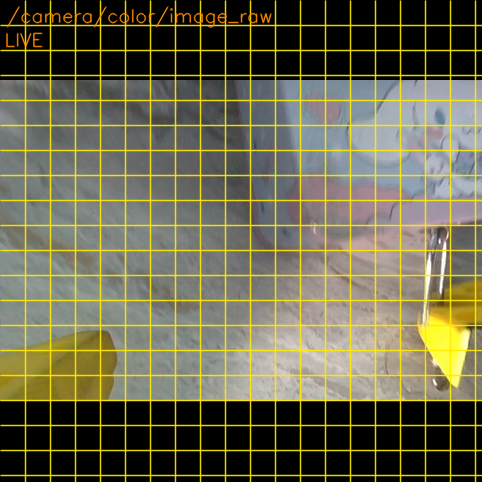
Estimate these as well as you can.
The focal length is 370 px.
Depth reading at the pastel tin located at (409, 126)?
0.154m
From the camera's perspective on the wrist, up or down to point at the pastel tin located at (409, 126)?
up
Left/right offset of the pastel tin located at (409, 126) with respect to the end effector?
0.047m to the right
